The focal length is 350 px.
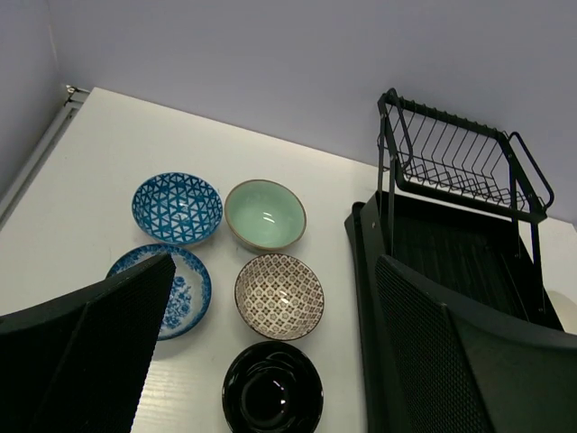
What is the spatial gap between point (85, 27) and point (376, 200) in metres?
0.52

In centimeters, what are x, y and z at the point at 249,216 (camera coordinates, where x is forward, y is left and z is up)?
(53.4, 5.7, 0.4)

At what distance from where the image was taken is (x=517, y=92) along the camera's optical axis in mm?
582

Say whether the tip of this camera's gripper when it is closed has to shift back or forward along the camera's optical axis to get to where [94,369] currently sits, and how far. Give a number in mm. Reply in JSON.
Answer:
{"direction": "back", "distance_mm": 59}

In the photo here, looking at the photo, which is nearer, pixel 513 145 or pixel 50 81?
pixel 50 81

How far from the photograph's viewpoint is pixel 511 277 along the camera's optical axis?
59.6 centimetres

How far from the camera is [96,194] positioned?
1.667 ft

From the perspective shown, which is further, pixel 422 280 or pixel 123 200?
pixel 123 200

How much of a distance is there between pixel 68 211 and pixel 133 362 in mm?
450

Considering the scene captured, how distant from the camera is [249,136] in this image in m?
0.67

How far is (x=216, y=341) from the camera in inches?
17.60

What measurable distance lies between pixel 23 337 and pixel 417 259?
0.58 metres

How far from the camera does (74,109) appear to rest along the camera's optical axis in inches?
23.36

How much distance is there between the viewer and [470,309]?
0.09 metres

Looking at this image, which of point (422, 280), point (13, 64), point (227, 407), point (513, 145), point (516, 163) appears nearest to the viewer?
point (422, 280)

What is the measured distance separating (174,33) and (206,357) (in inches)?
18.52

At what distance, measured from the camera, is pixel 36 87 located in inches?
21.16

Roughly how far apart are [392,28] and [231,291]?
445 millimetres

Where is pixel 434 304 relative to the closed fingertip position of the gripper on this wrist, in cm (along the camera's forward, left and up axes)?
(-5.8, -4.4, -0.4)

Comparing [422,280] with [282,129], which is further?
[282,129]

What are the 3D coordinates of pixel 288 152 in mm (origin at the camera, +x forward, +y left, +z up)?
(673, -2, 125)

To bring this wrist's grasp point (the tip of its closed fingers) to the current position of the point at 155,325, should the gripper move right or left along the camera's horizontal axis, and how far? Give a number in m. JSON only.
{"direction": "left", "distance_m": 0.043}

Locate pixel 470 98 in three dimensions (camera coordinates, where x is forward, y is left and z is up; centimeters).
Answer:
(59.7, -31.2, 20.5)

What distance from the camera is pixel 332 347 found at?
489mm

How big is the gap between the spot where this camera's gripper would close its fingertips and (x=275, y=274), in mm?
346

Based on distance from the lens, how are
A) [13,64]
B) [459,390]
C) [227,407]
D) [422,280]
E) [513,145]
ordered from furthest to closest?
[513,145]
[13,64]
[227,407]
[422,280]
[459,390]

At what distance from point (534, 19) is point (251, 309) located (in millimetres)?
564
